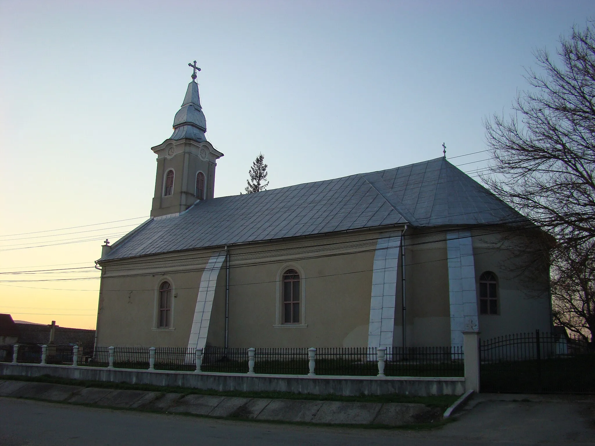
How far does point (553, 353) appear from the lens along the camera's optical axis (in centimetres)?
1923

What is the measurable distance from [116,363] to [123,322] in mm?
4943

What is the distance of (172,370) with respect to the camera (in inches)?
752

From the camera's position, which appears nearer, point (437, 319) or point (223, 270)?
point (437, 319)

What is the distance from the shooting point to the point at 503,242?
19.3m

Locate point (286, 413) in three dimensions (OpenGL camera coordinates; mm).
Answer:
(-277, -4980, -14109)

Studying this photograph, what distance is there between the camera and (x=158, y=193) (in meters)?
33.2

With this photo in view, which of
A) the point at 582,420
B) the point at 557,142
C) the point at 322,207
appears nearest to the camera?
the point at 582,420

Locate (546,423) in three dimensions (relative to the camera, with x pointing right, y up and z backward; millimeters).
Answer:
(5062, -4081, -10992)

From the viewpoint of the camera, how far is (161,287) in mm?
26859

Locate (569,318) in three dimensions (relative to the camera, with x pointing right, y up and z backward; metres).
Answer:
(17.32, -6.11, -34.41)

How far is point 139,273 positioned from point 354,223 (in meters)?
12.8

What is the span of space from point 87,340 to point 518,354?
42052mm

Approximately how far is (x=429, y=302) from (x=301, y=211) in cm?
740

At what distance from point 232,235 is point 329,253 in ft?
18.2

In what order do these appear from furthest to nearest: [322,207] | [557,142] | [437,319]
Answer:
[322,207], [437,319], [557,142]

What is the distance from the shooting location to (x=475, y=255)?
1964 centimetres

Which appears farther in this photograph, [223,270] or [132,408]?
[223,270]

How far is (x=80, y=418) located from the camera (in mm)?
14414

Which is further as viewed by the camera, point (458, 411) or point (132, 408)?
point (132, 408)

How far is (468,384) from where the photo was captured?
44.5 ft

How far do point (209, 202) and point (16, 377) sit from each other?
43.2 feet

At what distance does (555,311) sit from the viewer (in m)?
31.2
